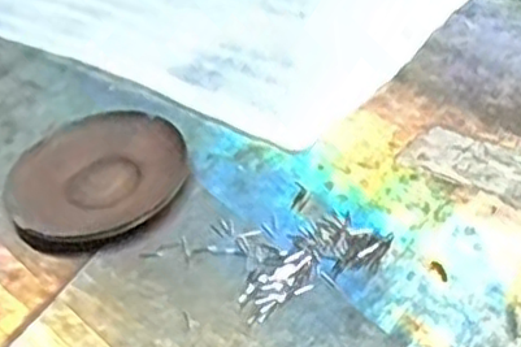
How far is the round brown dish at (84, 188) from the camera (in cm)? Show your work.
Edges: (8, 216), (183, 137)
Actual size: about 12.5 cm
Size in the image = sqrt((183 - 8)^2 + (216 - 137)^2) = 192 px
Focal length: about 800 px
Distance = focal length * actual size / size in the image = 800 * 12.5 / 192 = 52.1 cm
